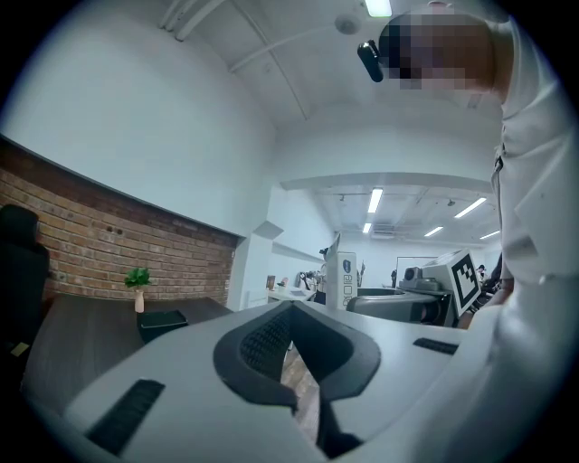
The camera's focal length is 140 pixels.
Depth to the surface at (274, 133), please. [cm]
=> 180.4 cm
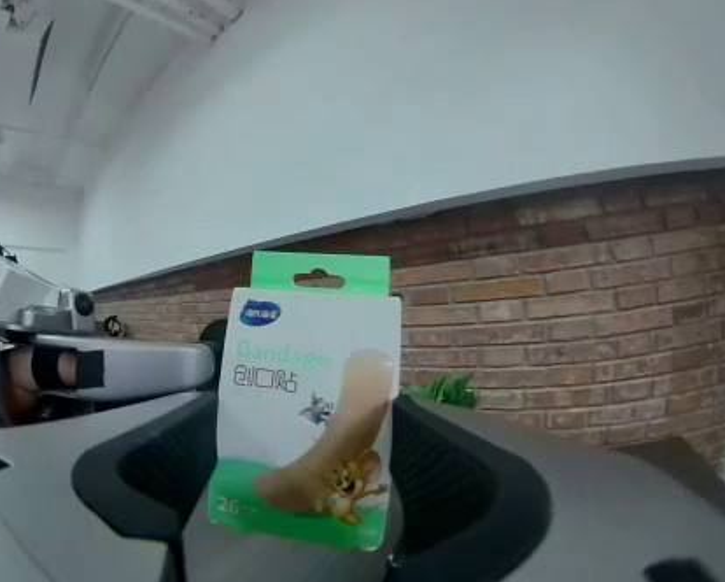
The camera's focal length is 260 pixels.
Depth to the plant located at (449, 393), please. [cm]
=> 53.1 cm
